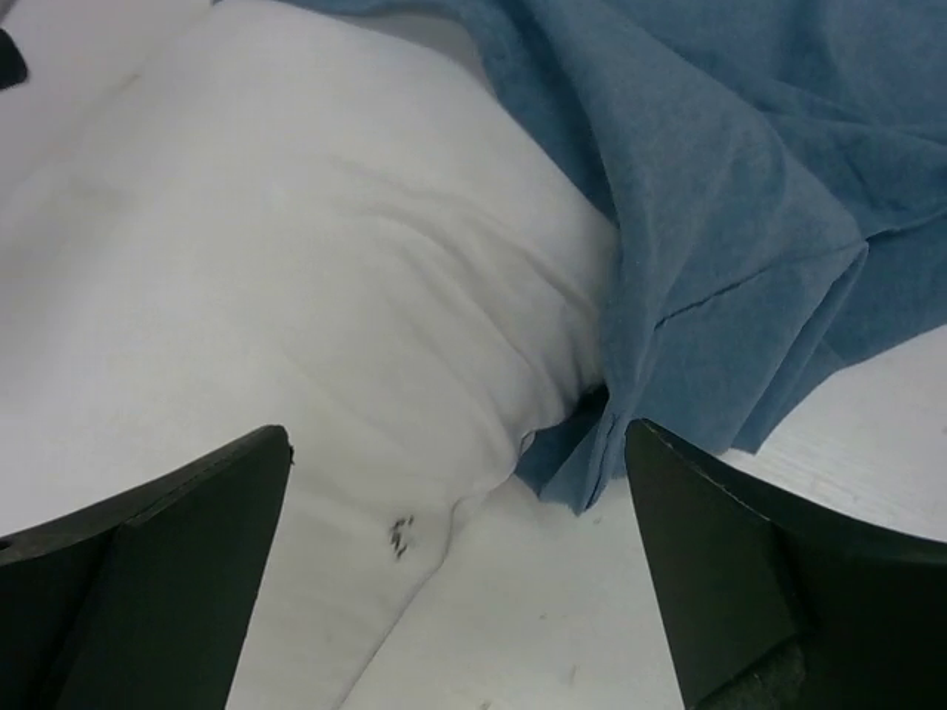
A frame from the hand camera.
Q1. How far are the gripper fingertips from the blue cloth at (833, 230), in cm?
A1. 20.0

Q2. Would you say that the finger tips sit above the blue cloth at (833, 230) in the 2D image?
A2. no

